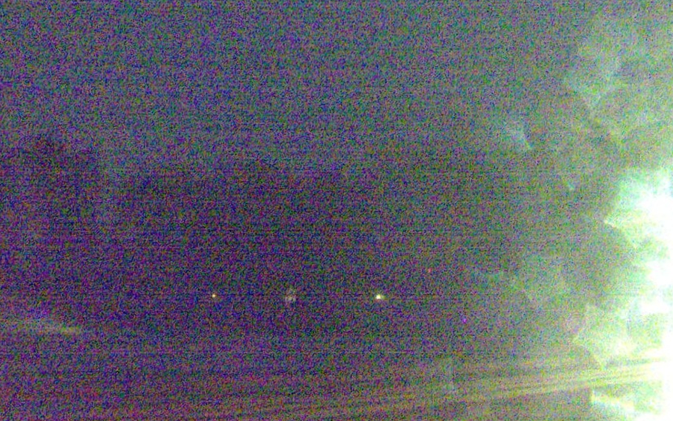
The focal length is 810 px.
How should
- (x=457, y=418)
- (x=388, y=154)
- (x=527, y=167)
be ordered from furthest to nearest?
(x=527, y=167)
(x=457, y=418)
(x=388, y=154)

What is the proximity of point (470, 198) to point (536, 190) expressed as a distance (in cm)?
231

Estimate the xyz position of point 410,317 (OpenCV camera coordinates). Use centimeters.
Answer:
(185, 251, 1958)

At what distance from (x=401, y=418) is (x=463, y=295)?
10237 millimetres

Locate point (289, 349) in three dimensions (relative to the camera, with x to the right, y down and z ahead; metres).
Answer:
(-4.07, 11.80, 70.24)

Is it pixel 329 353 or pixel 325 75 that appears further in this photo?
pixel 329 353

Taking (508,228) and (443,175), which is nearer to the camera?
(508,228)

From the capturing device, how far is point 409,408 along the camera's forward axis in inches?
418

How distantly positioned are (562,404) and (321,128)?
1070 cm

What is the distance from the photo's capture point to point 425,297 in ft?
64.2

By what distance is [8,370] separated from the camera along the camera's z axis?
44.5 m

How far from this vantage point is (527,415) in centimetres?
1109

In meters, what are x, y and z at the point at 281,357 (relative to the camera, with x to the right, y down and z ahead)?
(-4.18, 10.89, 61.59)

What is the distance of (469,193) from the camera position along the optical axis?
19.9 meters

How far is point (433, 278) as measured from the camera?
2060 centimetres

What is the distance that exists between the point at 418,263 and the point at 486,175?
9.68ft

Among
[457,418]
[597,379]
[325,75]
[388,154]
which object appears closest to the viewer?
[325,75]

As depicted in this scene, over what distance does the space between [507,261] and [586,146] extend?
103 ft

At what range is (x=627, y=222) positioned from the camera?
2781 cm

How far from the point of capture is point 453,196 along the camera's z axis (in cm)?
2123

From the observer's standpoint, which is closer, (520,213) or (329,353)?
(520,213)

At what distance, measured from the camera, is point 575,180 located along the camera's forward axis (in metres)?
51.1

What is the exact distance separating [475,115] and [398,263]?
19.1 metres
